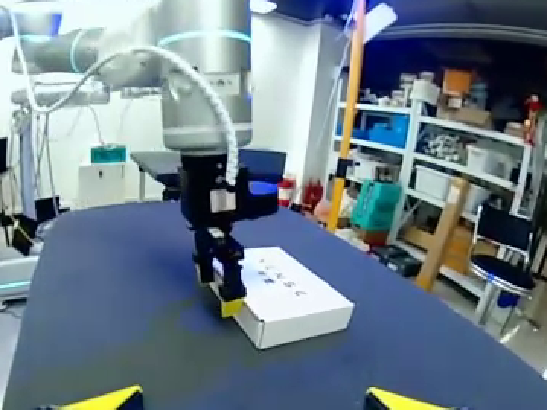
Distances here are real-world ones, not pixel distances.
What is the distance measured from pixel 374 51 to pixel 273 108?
4.951 ft

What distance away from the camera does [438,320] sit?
475 millimetres

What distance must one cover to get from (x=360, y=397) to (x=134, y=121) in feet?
10.609

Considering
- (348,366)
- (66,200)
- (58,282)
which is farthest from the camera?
(66,200)

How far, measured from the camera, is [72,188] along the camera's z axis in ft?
9.102

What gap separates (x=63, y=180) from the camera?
2.706 meters

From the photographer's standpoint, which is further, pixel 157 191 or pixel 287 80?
pixel 287 80

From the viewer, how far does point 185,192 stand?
341 millimetres

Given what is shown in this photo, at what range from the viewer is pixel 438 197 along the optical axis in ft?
8.520

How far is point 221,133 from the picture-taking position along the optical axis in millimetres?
295

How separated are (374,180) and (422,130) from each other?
2.292ft

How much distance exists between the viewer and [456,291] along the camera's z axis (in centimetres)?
239.5

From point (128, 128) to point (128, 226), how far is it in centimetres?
262.8

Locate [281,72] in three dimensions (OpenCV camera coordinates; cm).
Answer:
(11.1, -162.0, 364.7)

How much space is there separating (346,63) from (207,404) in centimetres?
400.8

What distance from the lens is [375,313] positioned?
0.477m

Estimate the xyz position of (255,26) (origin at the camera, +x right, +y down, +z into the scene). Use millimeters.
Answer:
(-170, -2113, 3326)

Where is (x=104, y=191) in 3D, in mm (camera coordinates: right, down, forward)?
(-1571, -188, 2711)

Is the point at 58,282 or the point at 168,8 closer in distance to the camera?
the point at 168,8

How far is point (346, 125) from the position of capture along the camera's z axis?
118.2 centimetres

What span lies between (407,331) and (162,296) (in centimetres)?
37.7

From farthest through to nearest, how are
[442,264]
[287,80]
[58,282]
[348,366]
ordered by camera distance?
[287,80], [442,264], [58,282], [348,366]

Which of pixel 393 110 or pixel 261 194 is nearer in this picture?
pixel 261 194
